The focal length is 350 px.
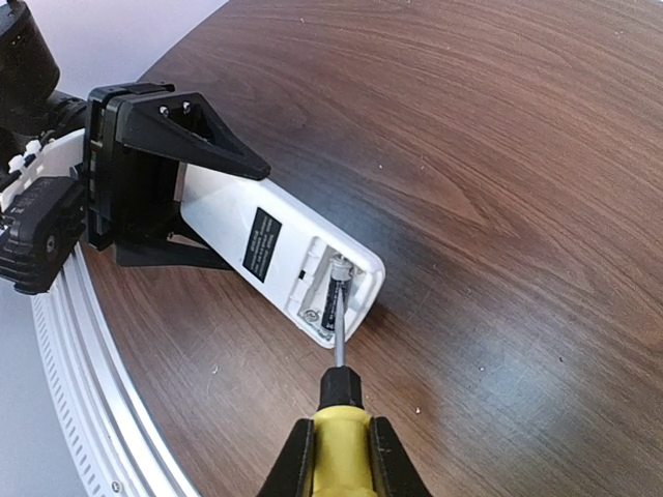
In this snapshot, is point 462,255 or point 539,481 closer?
point 539,481

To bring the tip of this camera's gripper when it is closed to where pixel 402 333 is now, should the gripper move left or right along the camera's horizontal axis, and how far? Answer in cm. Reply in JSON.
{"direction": "right", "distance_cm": 3.7}

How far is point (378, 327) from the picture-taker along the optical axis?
0.679 ft

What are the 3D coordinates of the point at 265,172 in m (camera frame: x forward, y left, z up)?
(0.171, 0.035, 0.037)

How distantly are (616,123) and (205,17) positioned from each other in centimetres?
68.1

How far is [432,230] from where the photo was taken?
221 mm

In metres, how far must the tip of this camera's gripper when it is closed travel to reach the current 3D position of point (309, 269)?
0.083

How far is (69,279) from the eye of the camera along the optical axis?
0.345 m

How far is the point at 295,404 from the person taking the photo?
0.666 feet

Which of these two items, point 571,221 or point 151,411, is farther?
point 151,411

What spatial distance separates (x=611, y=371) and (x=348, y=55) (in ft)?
1.161

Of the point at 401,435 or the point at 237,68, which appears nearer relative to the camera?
the point at 401,435

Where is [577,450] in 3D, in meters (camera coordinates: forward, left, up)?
(0.138, -0.132, -0.112)

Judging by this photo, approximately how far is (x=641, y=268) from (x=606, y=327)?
0.156ft

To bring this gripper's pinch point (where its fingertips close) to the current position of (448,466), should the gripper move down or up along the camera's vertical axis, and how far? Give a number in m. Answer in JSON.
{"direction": "down", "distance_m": 0.066}

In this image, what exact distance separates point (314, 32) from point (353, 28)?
2.05 inches

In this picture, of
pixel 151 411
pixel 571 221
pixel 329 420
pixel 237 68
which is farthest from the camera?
pixel 237 68

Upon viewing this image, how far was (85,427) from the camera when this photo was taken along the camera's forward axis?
0.808 feet

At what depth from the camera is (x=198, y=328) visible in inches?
9.84

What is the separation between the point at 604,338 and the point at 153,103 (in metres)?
0.278

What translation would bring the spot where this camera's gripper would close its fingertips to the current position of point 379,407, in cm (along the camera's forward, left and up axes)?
(9.4, -2.3, -3.8)

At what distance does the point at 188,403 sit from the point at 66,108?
0.223 metres

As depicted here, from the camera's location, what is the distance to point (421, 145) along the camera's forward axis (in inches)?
9.87

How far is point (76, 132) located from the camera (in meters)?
0.147

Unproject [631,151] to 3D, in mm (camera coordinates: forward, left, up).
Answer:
(190, -219, 70)

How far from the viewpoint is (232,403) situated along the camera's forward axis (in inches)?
8.51

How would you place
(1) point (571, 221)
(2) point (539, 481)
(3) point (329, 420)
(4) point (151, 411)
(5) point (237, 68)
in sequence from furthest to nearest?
(5) point (237, 68), (4) point (151, 411), (1) point (571, 221), (2) point (539, 481), (3) point (329, 420)
